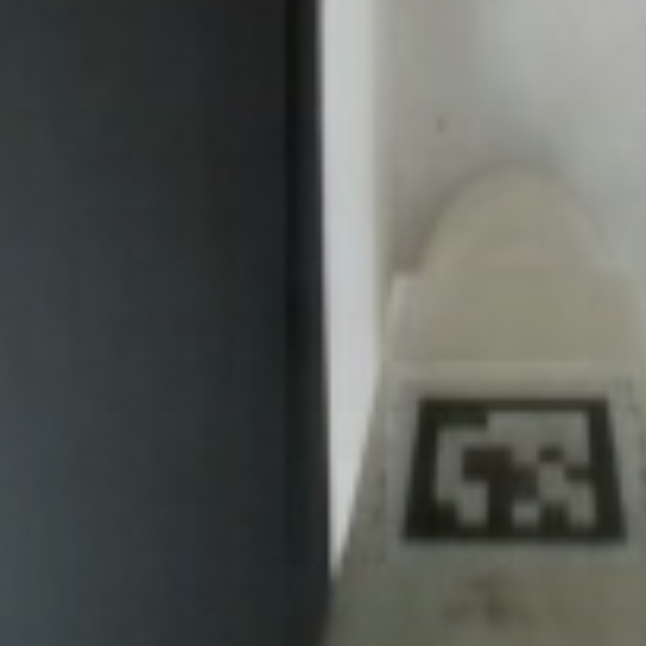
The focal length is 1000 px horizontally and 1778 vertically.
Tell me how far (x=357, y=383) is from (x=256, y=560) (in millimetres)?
44

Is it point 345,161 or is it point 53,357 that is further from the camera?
point 53,357

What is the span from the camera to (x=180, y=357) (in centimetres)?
16.6

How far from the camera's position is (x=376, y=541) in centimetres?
8.1

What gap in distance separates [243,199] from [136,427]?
29 mm

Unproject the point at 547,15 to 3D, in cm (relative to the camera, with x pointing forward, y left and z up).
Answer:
(14.7, -3.4, 2.6)

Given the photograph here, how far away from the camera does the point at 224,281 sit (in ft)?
0.53

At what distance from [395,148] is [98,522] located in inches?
2.43

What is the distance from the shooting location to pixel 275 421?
165 millimetres

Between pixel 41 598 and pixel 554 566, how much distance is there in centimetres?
11.9

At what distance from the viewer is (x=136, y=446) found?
169mm

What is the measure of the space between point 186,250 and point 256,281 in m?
0.01

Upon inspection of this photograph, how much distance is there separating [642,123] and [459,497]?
78mm

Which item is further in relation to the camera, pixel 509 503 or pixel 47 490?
pixel 47 490

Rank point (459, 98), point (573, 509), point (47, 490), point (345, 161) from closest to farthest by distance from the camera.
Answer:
point (573, 509) < point (345, 161) < point (459, 98) < point (47, 490)

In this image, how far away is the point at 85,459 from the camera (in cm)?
17.1

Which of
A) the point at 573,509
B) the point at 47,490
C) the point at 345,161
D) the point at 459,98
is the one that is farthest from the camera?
the point at 47,490

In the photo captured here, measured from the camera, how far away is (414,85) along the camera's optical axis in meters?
0.15

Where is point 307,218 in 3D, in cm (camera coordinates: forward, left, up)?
(15.9, 0.2, 0.9)

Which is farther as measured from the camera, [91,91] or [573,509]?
[91,91]

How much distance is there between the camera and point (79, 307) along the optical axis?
16.6 centimetres

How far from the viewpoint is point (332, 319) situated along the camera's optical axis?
134mm

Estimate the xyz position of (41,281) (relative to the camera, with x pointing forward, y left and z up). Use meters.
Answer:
(0.166, 0.044, 0.004)
